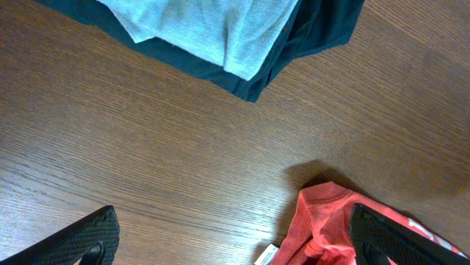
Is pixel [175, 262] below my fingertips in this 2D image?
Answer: yes
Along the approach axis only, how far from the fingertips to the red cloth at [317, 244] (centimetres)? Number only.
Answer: 10.2
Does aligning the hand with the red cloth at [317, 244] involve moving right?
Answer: yes
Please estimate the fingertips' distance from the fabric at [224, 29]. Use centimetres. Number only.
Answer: 10.3
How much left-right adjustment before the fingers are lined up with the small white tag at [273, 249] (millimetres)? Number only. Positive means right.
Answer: +45
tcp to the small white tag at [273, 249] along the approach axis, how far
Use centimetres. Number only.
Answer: 12.2
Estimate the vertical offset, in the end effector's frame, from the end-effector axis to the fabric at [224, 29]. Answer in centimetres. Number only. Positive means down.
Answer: -6.5
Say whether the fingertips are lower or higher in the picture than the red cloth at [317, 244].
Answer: higher
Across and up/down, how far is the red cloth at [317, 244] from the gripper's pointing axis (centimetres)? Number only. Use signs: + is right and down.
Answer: (+8.6, +14.2)
